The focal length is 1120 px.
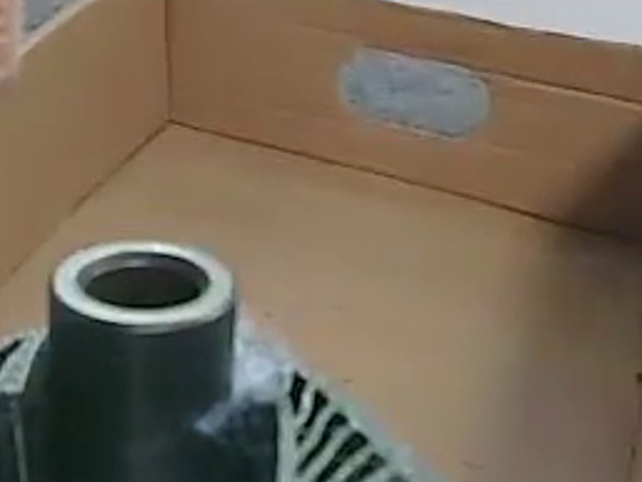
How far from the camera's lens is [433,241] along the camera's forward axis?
1.204 feet

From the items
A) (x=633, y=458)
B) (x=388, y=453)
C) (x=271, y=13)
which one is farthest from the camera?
(x=271, y=13)

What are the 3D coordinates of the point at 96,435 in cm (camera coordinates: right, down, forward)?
(-2.2, 1.9, 11.1)

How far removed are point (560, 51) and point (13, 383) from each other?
260 mm

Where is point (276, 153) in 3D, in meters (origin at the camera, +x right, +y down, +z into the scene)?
(-0.016, -0.032, 0.404)

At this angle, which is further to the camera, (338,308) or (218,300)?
(338,308)

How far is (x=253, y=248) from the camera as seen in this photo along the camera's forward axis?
0.356 m

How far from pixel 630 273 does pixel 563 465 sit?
9.0 centimetres

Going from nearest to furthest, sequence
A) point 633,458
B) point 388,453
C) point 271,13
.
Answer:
point 388,453 < point 633,458 < point 271,13

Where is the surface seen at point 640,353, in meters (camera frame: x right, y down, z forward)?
(0.092, 0.032, 0.331)

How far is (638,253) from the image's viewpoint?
0.371 metres

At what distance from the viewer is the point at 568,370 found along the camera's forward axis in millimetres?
323

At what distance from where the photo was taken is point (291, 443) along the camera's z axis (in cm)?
10.8

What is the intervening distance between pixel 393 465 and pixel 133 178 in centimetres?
29.0

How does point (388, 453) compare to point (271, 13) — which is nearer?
point (388, 453)

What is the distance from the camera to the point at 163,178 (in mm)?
384

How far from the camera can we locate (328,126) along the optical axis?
15.46 inches

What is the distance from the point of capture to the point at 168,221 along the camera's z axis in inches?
14.33

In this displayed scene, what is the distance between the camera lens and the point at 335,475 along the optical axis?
104 mm

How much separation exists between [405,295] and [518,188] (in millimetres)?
62

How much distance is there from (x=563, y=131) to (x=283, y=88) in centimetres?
9.7

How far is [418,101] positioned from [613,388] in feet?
0.553

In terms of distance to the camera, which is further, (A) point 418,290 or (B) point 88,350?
(A) point 418,290
